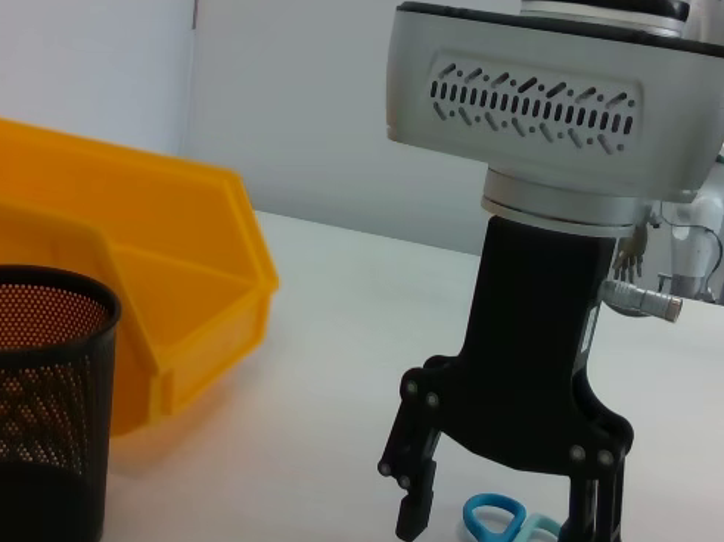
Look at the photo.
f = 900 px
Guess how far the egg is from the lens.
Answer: I can't answer that: there isn't an egg in the photo.
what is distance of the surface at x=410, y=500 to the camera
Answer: about 0.375m
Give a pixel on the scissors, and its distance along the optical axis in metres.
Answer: x=493, y=523, 0.432m
